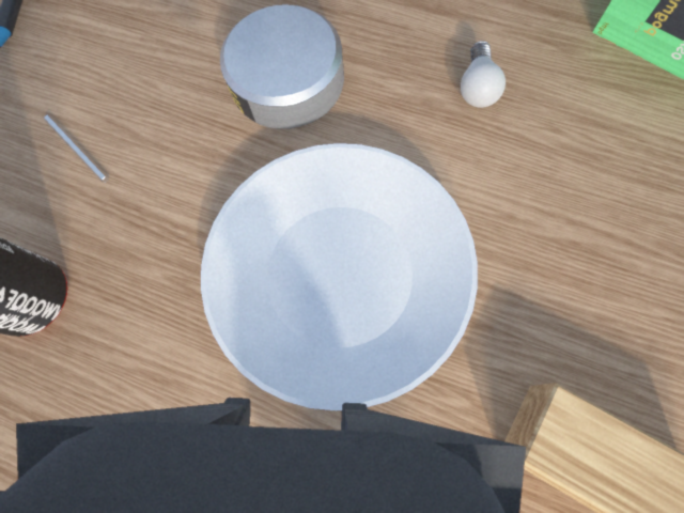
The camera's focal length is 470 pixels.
Is the block at pixel <596, 454> left or right of the gripper, and by how much?

right by 0.135 meters

What's the approach distance from the fingertips to the plate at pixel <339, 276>?

0.176 meters

Quick one: fingertip distance to the marker?

0.424 meters

What offset, measured in the gripper's frame, separates the fingertips from the driver bit?

left by 0.181 meters, up by 0.095 meters and forward by 0.224 meters

Left of the end effector or right of it, where's the bulb?

right

Hey, is the can at pixel <283, 66> within 0.6 meters of your fingertips right now?

yes

